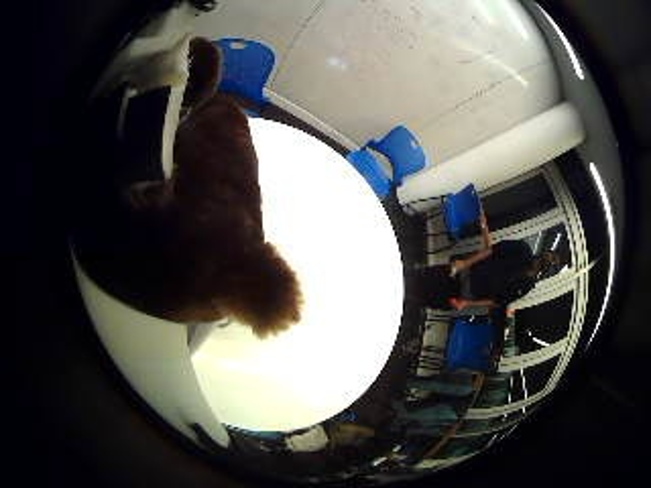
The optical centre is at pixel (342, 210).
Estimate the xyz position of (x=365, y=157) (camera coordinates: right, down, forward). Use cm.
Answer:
(16.9, -43.3, 132.1)

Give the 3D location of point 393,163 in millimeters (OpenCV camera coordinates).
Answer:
(432, -389, 1339)

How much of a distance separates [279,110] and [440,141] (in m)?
1.993

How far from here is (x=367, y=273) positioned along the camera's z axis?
53.3 cm

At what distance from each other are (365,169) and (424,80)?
107.4 cm

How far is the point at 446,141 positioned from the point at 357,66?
1.327 metres

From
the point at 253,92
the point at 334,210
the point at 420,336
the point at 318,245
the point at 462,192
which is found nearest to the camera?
the point at 318,245

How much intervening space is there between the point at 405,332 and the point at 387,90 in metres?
2.829

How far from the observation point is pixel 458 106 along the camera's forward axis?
1.180m

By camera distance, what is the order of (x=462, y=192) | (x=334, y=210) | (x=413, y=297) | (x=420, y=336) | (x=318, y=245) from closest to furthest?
(x=318, y=245), (x=334, y=210), (x=413, y=297), (x=462, y=192), (x=420, y=336)

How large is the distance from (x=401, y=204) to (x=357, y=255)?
200.4 cm

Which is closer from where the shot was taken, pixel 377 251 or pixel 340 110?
pixel 377 251

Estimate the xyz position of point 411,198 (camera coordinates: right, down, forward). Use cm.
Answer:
(99.2, -12.5, 221.3)

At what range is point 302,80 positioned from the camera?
4.137 feet

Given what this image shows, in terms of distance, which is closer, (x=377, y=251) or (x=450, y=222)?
(x=377, y=251)

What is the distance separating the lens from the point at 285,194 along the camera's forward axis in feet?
1.448

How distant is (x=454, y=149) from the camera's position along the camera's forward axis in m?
1.640

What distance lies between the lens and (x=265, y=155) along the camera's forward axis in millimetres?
434

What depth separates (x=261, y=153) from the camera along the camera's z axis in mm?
428

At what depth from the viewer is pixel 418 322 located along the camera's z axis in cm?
176.2

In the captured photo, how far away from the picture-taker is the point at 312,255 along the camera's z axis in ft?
1.411

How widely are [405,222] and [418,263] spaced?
0.685 meters

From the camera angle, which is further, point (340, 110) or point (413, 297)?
point (340, 110)
